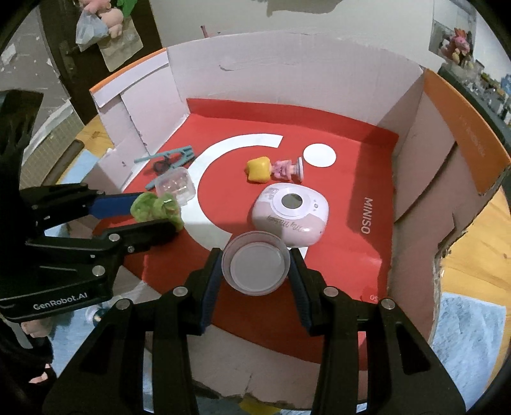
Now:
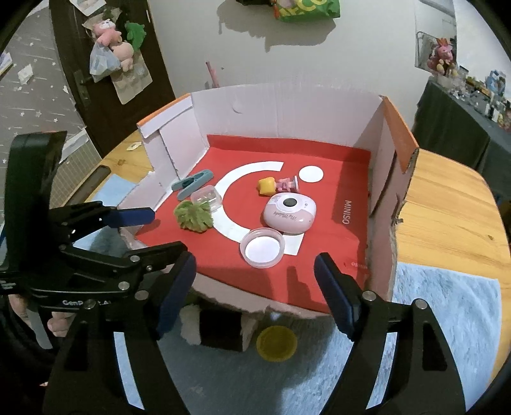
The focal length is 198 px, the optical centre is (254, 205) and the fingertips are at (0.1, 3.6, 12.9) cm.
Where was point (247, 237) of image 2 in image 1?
[233, 245]
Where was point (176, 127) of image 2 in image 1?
[144, 90]
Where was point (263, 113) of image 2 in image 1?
[259, 71]
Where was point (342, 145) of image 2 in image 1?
[363, 120]
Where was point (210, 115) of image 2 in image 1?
[191, 74]
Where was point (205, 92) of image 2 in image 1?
[185, 45]
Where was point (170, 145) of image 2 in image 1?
[136, 114]
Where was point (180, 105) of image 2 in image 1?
[152, 62]
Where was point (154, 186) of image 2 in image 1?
[115, 167]
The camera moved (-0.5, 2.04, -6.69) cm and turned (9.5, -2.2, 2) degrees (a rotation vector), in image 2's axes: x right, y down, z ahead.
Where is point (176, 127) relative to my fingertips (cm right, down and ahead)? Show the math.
Match in image 1: (144, 90)
Lens distortion: too large to triangulate
Depth: about 26.3 cm
Right of the camera: about -11.6 cm
Down from the camera: about -11.7 cm
Offset = (right, down, depth) - fingertips = (-11.6, -11.7, 26.3) - (0.1, 3.6, 12.9) = (-11.7, -15.3, 13.4) cm
Between the fingers? no
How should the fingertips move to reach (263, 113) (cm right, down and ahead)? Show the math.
Match in image 1: (259, 71)
Lens distortion: too large to triangulate
Depth: about 25.8 cm
Right of the camera: about 1.3 cm
Down from the camera: about -13.0 cm
Offset = (right, down, depth) - fingertips = (1.3, -13.0, 25.8) - (0.1, 3.6, 12.9) = (1.2, -16.6, 12.9) cm
Between the fingers? no
